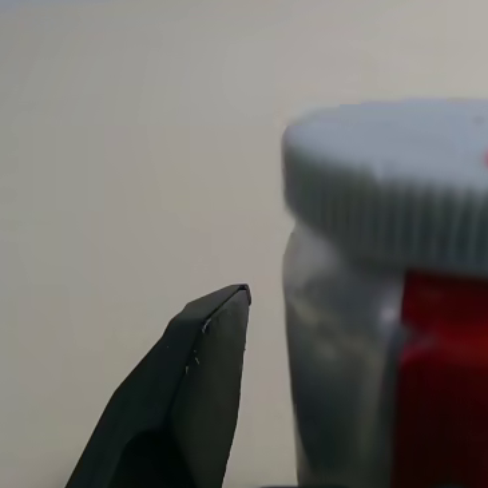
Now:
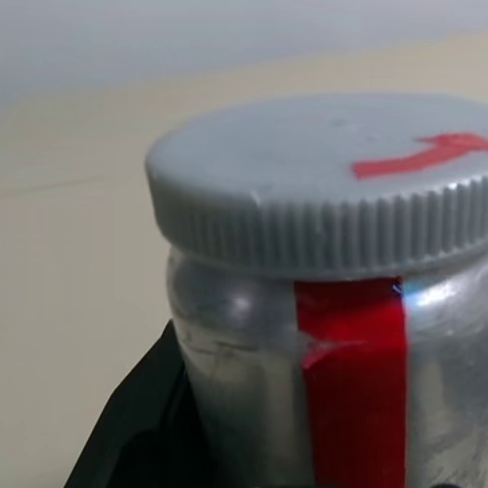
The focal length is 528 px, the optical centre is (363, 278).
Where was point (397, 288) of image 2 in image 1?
moved
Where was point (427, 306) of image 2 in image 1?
moved
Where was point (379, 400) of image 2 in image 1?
moved
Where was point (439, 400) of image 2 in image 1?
moved
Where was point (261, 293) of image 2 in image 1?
moved
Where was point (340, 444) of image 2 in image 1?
moved
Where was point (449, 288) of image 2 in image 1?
moved
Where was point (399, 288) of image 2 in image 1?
moved
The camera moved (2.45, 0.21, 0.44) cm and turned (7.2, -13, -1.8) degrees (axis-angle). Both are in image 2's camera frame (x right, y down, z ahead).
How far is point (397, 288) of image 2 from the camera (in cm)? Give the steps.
In image 1: it moved, so can't triangulate
Estimated depth ≈ 7.2 cm
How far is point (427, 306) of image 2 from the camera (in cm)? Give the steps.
In image 1: it moved, so can't triangulate
Estimated depth ≈ 7.3 cm
